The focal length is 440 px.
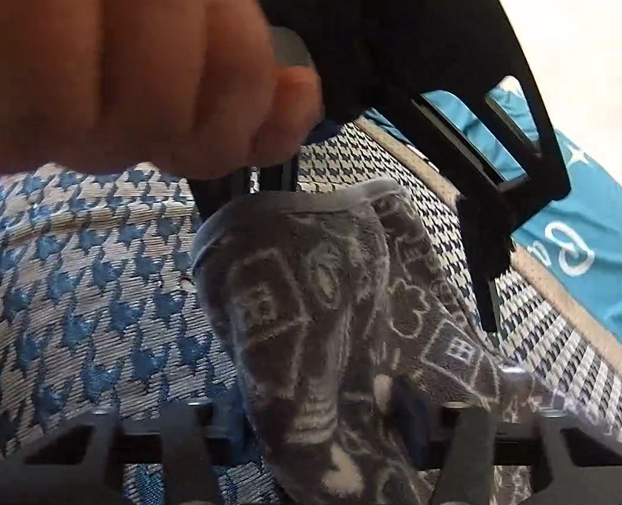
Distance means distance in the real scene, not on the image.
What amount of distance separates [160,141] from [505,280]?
0.436 metres

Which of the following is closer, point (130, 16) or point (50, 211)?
point (130, 16)

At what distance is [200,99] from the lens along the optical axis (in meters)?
0.072

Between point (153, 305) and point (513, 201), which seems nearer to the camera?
point (513, 201)

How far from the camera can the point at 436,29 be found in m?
0.111

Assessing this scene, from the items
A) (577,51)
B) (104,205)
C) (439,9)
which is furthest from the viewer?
(577,51)

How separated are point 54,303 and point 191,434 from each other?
0.390 ft

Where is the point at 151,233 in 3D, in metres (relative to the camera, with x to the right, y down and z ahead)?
(-0.082, -0.010, 0.217)

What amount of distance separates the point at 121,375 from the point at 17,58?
135 millimetres

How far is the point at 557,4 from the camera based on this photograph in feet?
1.789

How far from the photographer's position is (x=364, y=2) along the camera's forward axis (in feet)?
0.364

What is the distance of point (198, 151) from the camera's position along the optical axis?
0.080 m

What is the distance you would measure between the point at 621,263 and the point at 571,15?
1.313ft

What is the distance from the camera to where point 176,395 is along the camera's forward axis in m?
0.159

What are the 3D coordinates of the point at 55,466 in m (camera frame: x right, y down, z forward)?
(-0.044, 0.036, 0.060)

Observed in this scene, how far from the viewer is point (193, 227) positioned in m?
0.238

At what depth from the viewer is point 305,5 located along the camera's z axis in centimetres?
11.0

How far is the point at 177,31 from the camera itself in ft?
0.192

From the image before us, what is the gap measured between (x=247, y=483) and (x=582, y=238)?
0.508m

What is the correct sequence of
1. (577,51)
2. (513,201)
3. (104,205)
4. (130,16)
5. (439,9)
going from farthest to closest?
(577,51)
(104,205)
(513,201)
(439,9)
(130,16)

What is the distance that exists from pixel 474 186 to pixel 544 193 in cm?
2.5

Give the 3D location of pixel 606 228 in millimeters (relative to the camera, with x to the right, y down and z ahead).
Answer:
(371, -36, 467)

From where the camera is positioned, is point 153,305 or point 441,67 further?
point 153,305
